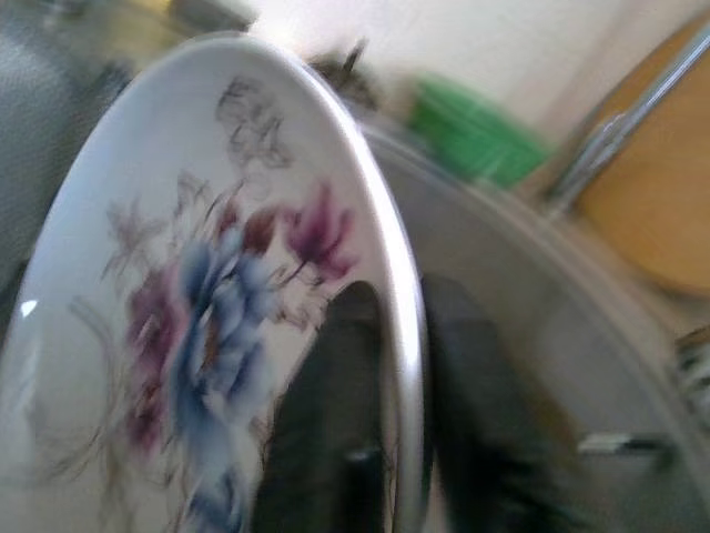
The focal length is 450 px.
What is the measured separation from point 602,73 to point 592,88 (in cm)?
1.5

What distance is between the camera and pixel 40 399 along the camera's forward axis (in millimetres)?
177

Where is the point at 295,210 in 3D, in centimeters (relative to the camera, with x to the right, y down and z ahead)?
(-1.7, -1.4, 12.8)

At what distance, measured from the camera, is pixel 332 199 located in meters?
0.118

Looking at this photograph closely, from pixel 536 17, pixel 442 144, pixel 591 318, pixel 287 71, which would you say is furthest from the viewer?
pixel 536 17

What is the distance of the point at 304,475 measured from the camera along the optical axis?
5.8 centimetres

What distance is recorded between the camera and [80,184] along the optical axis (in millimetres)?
181

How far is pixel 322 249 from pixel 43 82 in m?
0.168

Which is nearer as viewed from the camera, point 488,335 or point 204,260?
point 488,335

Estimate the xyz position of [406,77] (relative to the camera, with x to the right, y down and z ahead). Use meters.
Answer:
(0.046, -0.168, 0.413)

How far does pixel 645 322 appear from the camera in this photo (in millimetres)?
305

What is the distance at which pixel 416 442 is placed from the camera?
0.231ft

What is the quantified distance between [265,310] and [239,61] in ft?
0.236

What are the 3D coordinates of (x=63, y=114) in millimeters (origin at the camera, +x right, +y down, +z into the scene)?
(-132, -65, 202)

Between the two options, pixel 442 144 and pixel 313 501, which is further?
pixel 442 144

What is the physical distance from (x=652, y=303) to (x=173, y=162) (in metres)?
0.342

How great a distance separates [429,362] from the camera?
7.3cm

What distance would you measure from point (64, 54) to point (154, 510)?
204 millimetres

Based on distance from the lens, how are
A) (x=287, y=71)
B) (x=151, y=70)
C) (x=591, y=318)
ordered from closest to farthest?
(x=287, y=71) < (x=151, y=70) < (x=591, y=318)

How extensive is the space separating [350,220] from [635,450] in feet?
0.735

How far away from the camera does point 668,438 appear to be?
9.22 inches

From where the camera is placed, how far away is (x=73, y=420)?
0.172 m
